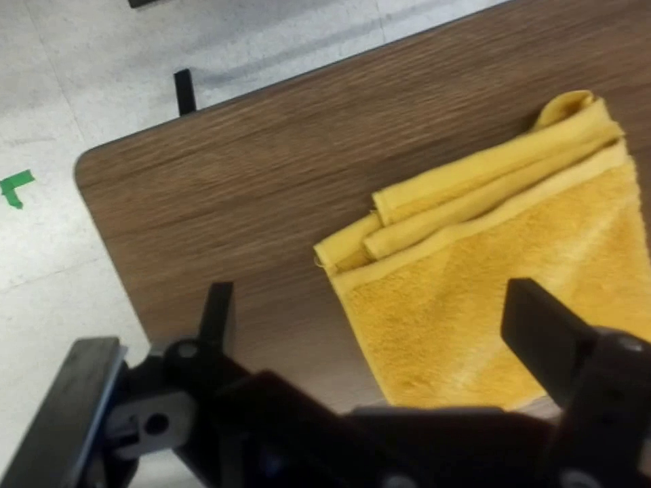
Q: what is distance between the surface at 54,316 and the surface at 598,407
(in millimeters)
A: Approx. 1140 millimeters.
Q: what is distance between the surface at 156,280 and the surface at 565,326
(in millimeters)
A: Approx. 251 millimeters.
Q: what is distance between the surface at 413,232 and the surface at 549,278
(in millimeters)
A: Approx. 86 millimeters.
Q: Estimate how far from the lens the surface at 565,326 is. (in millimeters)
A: Approx. 133 millimeters.
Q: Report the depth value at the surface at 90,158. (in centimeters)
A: Approx. 28.8 centimeters.
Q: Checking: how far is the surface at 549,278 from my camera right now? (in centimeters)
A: Approx. 31.0 centimeters.
